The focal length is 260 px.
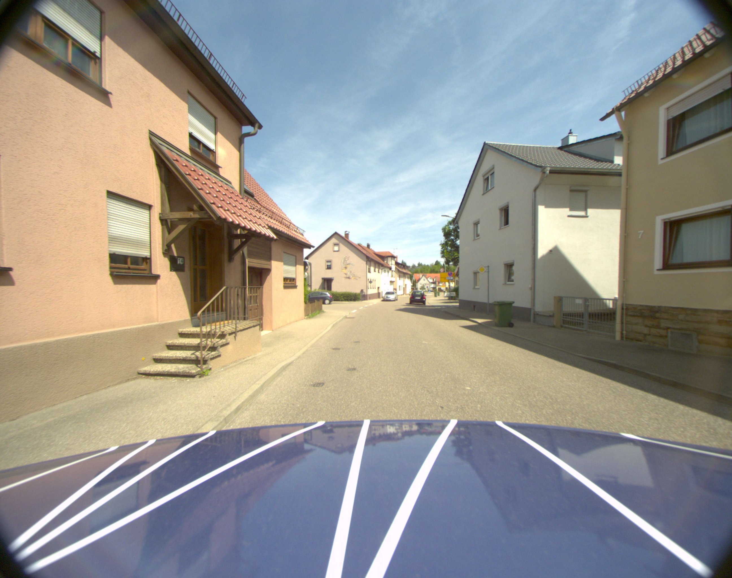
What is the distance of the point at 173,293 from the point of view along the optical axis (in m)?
4.84

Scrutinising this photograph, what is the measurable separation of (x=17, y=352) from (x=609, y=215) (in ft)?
56.8

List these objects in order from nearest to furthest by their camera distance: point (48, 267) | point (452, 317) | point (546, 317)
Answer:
point (48, 267) → point (546, 317) → point (452, 317)

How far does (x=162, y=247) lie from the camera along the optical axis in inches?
174

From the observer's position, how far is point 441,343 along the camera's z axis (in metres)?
8.12

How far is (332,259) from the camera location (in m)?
36.6

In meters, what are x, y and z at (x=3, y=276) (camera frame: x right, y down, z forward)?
(-3.93, -0.16, 2.78)

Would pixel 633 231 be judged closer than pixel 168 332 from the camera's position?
No

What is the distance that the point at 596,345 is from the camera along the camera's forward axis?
317 inches

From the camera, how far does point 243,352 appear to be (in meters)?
5.49

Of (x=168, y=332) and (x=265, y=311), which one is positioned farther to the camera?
(x=265, y=311)

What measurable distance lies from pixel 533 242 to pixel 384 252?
4790 centimetres

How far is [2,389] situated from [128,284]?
71.0 inches

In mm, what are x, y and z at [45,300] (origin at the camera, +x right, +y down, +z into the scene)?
(-3908, 108, 3120)

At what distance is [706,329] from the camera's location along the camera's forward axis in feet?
18.5

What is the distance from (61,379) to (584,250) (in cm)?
1583

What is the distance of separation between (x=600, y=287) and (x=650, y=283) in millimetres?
5400

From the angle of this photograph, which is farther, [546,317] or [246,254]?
[546,317]

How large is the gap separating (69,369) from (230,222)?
306cm

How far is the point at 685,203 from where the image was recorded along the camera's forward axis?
6078 millimetres

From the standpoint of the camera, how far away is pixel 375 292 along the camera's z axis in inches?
1650

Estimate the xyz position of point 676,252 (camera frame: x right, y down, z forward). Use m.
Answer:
(7.89, -1.00, 6.56)

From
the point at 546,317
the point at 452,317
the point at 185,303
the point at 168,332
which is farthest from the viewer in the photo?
the point at 452,317
